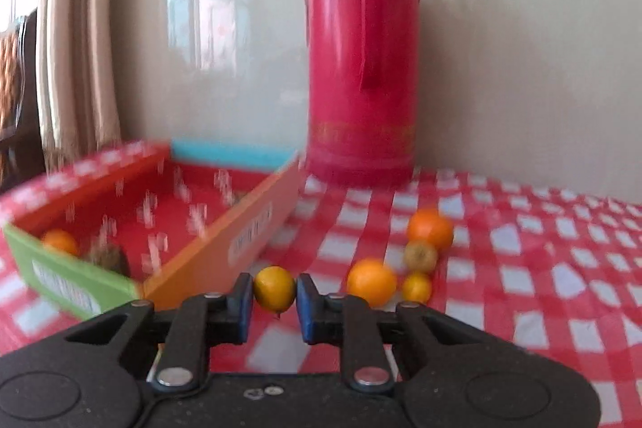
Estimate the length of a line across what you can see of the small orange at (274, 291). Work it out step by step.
Real span ≈ 1.9 cm
Endpoints: (274, 265), (274, 313)
Span in the image = 313 - 265 = 48 px
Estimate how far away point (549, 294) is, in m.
0.190
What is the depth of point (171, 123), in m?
0.644
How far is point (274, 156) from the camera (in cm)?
34.0
